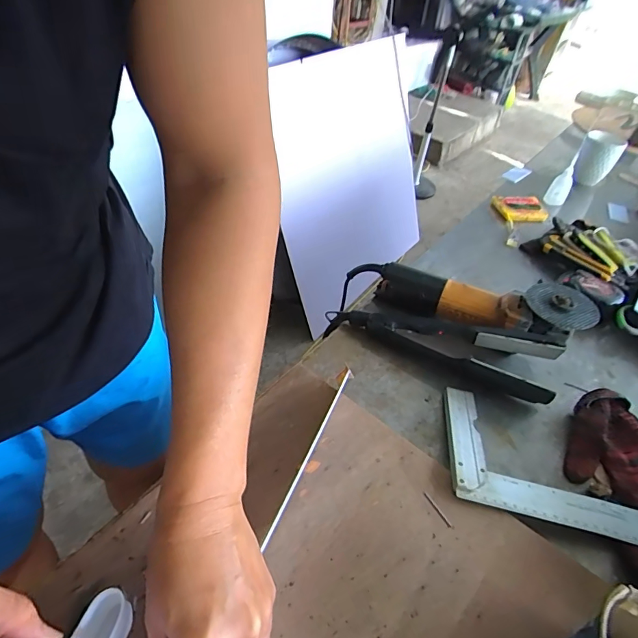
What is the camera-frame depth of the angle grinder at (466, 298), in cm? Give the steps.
Edge pixels: (344, 285), (599, 312)
Actual span across the view ≈ 36.0 cm
Span in the image = √((599 − 344)² + (312 − 285)²) = 256 px
Focal length ≈ 430 px
Depth = focal length × actual span ÷ span in the image = 430 × 36.0 ÷ 256 = 60.5 cm
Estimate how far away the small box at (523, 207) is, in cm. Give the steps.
Edge pixels: (494, 209), (546, 210)
Actual span across the view ≈ 10.8 cm
Span in the image = √((546 − 494)² + (210 − 209)²) = 52 px
Depth = focal length × actual span ÷ span in the image = 430 × 10.8 ÷ 52 = 89.3 cm
